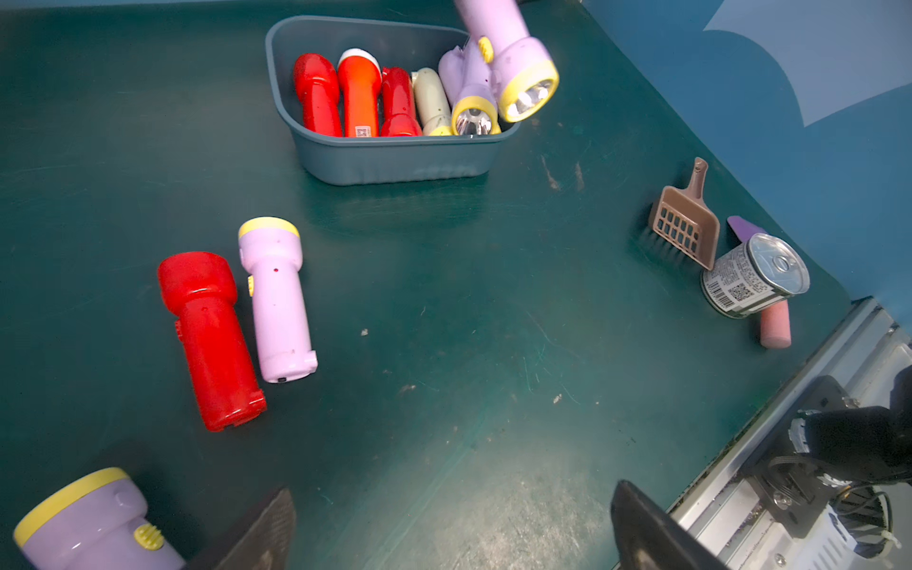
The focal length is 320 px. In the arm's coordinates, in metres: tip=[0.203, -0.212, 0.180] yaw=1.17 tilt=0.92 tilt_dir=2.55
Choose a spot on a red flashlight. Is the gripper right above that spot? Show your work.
Red flashlight: at (207, 341)
Going straight down, the gripper lands at: (399, 461)
Error right in the picture ≈ -0.136 m
Error up in the picture ≈ 0.070 m
Picture right, in the arm's axes = (cos(yaw), sin(yaw)) = (cos(1.17), sin(1.17)) = (0.390, 0.921)
Picture up, in the arm's axes = (-sin(yaw), cos(yaw)) = (-0.921, 0.390)
Move = error right · picture right + error up · picture up = -0.136 · (0.390, 0.921) + 0.070 · (-0.921, 0.390) = (-0.118, -0.098) m
New position = tip + move = (0.203, -0.212) + (-0.118, -0.098) = (0.085, -0.310) m
Distance to move = √((-0.118)² + (-0.098)²) = 0.153 m
Lined up (within 0.02 m)? 0.153 ≥ 0.02, so no
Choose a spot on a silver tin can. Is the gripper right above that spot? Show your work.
Silver tin can: at (755, 282)
Going straight down, the gripper lands at: (399, 461)
Error right in the picture ≈ 0.360 m
Error up in the picture ≈ 0.157 m
Picture right, in the arm's axes = (cos(yaw), sin(yaw)) = (cos(1.17), sin(1.17)) = (0.390, 0.921)
Picture up, in the arm's axes = (-sin(yaw), cos(yaw)) = (-0.921, 0.390)
Move = error right · picture right + error up · picture up = 0.360 · (0.390, 0.921) + 0.157 · (-0.921, 0.390) = (-0.004, 0.393) m
New position = tip + move = (0.203, -0.212) + (-0.004, 0.393) = (0.199, 0.181) m
Distance to move = √((-0.004)² + 0.393²) = 0.393 m
Lined up (within 0.02 m)? 0.393 ≥ 0.02, so no
